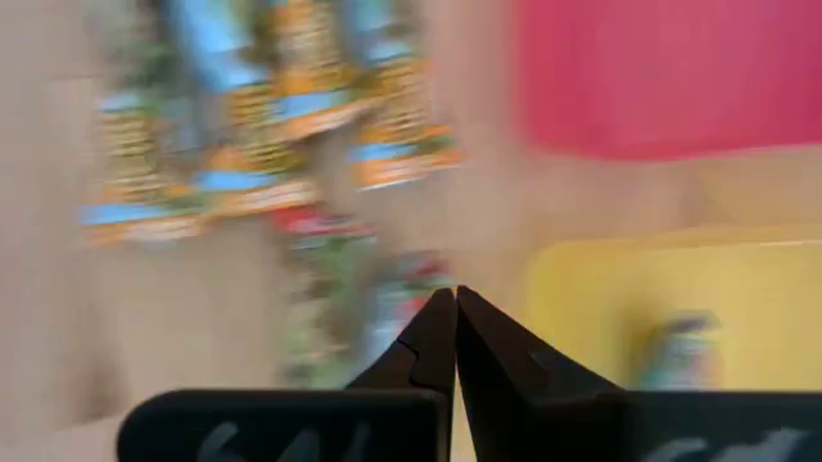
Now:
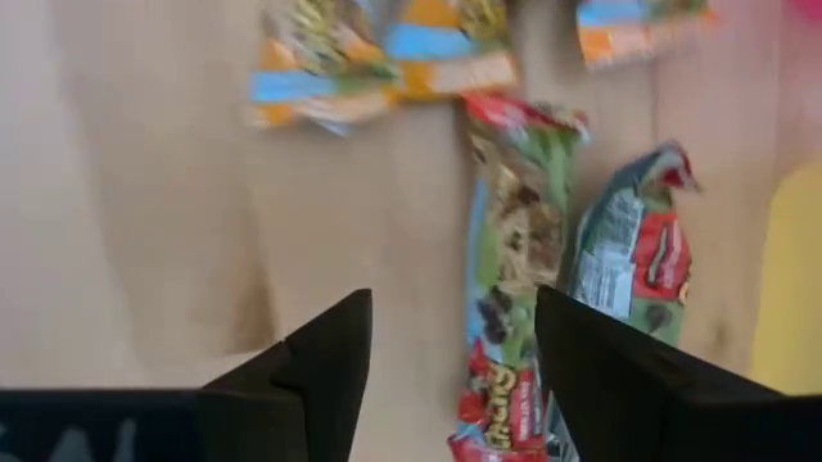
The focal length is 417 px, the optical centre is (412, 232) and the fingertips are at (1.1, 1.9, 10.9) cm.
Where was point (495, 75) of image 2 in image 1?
[295, 195]
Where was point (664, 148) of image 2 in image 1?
[422, 253]
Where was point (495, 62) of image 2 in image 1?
[295, 186]
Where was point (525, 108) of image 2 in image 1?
[323, 217]
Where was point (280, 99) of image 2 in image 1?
[115, 227]
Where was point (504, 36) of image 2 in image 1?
[302, 167]
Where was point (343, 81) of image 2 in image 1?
[164, 211]
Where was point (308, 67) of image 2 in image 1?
[135, 202]
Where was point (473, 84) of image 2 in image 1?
[278, 202]
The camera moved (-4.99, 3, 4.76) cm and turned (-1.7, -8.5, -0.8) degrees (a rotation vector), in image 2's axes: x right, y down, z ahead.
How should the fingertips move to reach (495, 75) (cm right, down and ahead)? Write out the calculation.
Same point in image 1: (295, 195)
Lens distortion: small
Corrected for the turn = (295, 195) rotated by (1.7, 8.5, 0.8) degrees = (360, 183)
Shift in x = 360 − 495 = -135 px
Pixels from centre = 360 − 412 = -52 px
Depth = (focal length × move right − pixels from centre × move ahead) / shift = (417 × (-4.99) − (-52) × 4.76) / (-135) = (-2080.83 − (-247.52)) / (-135) = -1833.31 / (-135) = 13.6 cm
Right of the camera = (x − centre x) × depth / focal length = (495 − 412) × 13.6 / 417 = 2.7 cm
Down from the camera = (y − centre y) × depth / focal length = (75 − 232) × 13.6 / 417 = -5.1 cm
Offset = (right, down, depth) − fingertips = (2.7, -5.1, 13.6) − (1.1, 1.9, 10.9) = (1.6, -7.0, 2.7) cm
Between the fingers? no
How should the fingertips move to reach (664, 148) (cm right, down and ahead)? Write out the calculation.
Same point in image 1: (422, 253)
Lens distortion: small
Corrected for the turn = (422, 253) rotated by (1.7, 8.5, 0.8) degrees = (484, 241)
Shift in x = 484 − 664 = -180 px
Pixels from centre = 484 − 412 = 72 px
Depth = (focal length × move right − pixels from centre × move ahead) / shift = (417 × (-4.99) − 72 × 4.76) / (-180) = (-2080.83 − 342.72) / (-180) = -2423.55 / (-180) = 13.5 cm
Right of the camera = (x − centre x) × depth / focal length = (664 − 412) × 13.5 / 417 = 8.2 cm
Down from the camera = (y − centre y) × depth / focal length = (148 − 232) × 13.5 / 417 = -2.7 cm
Offset = (right, down, depth) − fingertips = (8.2, -2.7, 13.5) − (1.1, 1.9, 10.9) = (7.1, -4.6, 2.6) cm
Between the fingers? no
